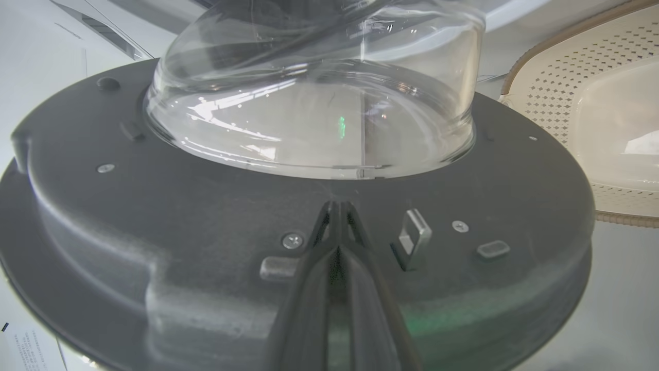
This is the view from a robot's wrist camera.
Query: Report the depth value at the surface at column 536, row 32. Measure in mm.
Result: About 274 millimetres
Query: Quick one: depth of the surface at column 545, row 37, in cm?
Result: About 28.0 centimetres
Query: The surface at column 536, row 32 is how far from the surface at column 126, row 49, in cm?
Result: About 52.3 centimetres
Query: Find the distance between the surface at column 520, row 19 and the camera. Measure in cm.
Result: About 25.9 centimetres
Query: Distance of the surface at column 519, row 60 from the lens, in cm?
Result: About 32.9 centimetres
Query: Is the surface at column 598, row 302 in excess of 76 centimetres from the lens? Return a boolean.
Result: False
